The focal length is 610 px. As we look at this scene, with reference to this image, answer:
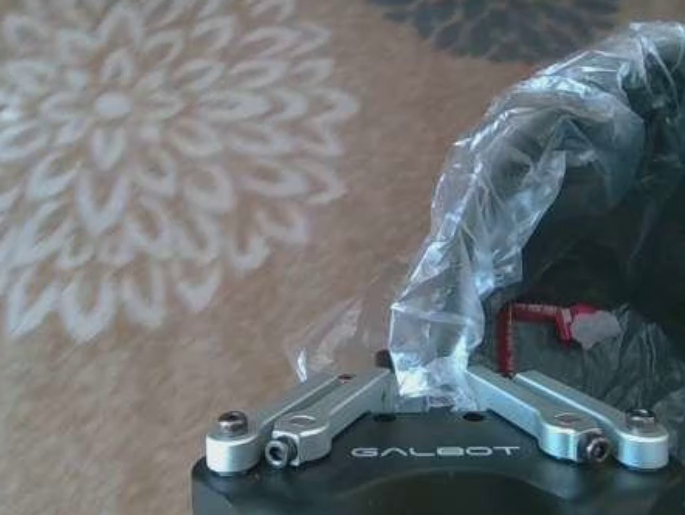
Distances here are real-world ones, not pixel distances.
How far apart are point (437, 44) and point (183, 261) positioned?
0.357 metres

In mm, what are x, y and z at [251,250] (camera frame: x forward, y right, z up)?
(527, -76, 7)

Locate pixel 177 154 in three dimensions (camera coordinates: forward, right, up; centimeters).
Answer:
(55.8, -14.8, 9.4)

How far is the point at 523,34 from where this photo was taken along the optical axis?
0.667 m

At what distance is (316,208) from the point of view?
21.62 inches

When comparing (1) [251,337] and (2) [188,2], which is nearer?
(1) [251,337]

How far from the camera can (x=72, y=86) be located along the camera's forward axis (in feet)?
1.889

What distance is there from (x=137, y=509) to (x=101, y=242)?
208mm

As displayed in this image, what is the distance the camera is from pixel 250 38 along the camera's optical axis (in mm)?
623

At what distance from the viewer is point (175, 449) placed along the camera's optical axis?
45.8 centimetres

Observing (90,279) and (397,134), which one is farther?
(397,134)

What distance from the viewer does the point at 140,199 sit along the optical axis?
0.536 metres

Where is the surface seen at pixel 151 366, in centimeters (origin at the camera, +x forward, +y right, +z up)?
(47.9, -14.4, -8.2)

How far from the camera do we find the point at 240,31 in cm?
62.4

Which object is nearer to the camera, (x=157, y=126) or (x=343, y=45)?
(x=157, y=126)

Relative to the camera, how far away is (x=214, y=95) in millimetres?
589

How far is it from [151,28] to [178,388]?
36.4cm

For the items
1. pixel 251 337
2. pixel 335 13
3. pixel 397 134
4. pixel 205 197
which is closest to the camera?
pixel 251 337

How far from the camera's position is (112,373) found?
475 mm

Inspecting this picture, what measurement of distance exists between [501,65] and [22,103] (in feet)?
1.558

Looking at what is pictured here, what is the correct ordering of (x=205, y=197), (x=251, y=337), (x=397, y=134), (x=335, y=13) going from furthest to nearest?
(x=335, y=13) > (x=397, y=134) > (x=205, y=197) > (x=251, y=337)

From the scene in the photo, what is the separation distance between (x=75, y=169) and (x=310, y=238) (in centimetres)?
21.3

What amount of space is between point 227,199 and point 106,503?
0.823 feet
